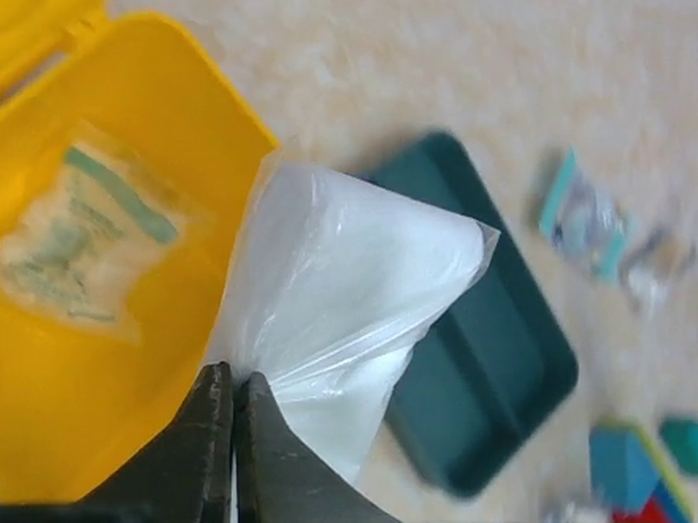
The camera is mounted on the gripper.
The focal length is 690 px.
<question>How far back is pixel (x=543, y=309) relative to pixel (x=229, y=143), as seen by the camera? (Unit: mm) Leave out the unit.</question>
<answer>218</answer>
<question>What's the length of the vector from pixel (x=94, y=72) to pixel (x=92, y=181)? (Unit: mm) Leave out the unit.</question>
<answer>67</answer>
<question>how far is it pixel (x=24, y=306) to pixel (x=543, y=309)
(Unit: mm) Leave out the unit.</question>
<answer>364</answer>
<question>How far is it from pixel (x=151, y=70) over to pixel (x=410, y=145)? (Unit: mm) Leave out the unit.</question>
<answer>219</answer>
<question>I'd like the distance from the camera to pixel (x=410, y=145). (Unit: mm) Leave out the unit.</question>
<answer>479</answer>
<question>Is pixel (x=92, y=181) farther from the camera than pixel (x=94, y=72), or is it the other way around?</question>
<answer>pixel (x=92, y=181)</answer>
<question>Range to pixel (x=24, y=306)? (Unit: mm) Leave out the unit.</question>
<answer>320</answer>
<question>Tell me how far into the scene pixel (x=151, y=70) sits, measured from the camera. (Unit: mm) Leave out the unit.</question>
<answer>301</answer>
